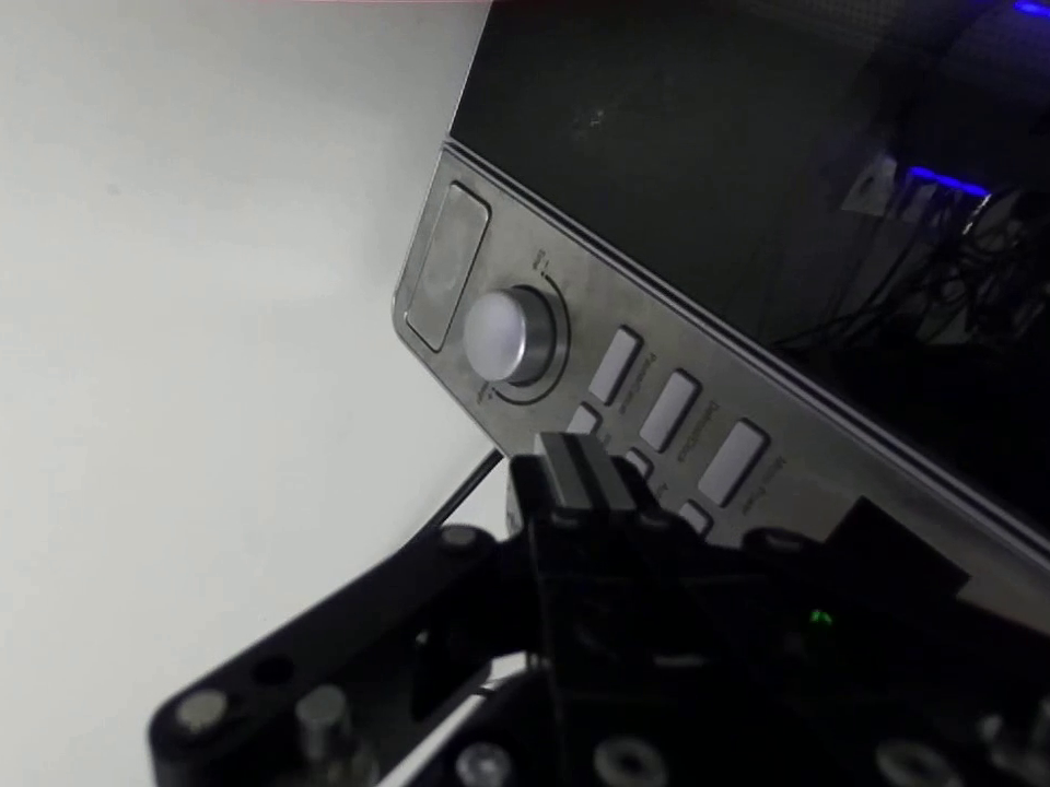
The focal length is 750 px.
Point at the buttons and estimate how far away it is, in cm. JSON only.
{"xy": [671, 411], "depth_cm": 20.2}
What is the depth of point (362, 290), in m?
0.315
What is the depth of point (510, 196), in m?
0.249
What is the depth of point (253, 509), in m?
0.362
